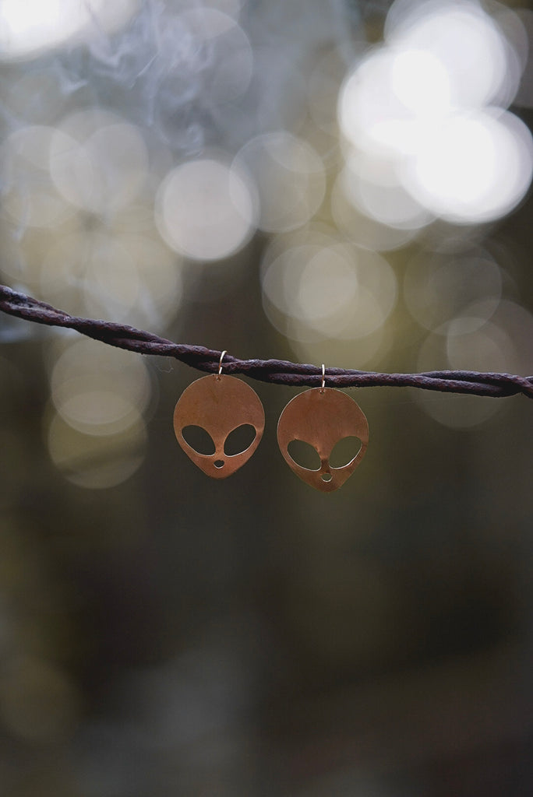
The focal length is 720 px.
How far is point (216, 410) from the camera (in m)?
0.246
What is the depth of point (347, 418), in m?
0.243
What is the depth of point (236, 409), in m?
0.246
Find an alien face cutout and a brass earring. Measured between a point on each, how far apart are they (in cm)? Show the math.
Alien face cutout: pixel (322, 433), depth ~ 24.6 cm
Brass earring: pixel (219, 420), depth ~ 24.6 cm
Gap across the image ~ 3.6 cm
Depth gap = 24.6 - 24.6 = 0.0 cm
Total distance = sqrt(gap across the image**2 + depth gap**2) = sqrt(3.6**2 + 0.0**2) = 3.6 cm
